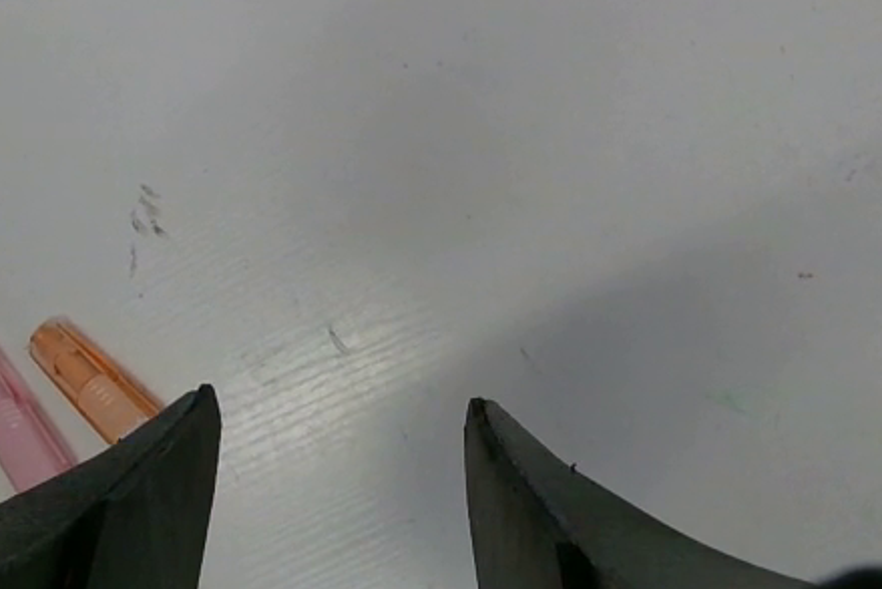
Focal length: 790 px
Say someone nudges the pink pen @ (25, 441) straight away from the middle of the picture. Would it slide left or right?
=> left
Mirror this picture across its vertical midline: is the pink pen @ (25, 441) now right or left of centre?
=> right
